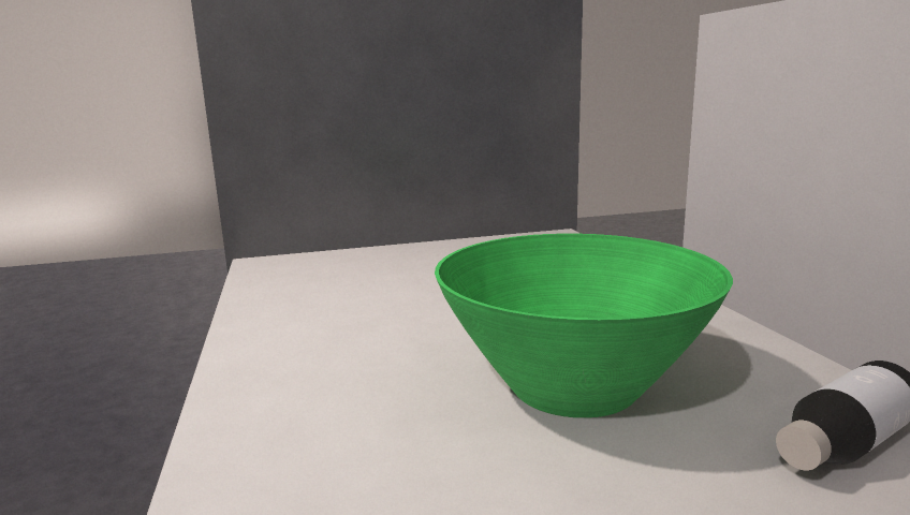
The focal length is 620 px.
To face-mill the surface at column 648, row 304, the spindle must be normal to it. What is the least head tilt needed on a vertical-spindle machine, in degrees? 58
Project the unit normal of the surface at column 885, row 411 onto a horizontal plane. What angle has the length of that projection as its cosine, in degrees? 30
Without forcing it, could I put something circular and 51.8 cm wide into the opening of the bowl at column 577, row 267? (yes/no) No
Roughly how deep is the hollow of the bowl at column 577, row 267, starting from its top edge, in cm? 11.0
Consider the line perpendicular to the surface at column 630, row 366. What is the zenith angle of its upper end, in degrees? 59
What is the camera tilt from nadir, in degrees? 74
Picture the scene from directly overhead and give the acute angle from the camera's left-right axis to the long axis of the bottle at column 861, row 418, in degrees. 34
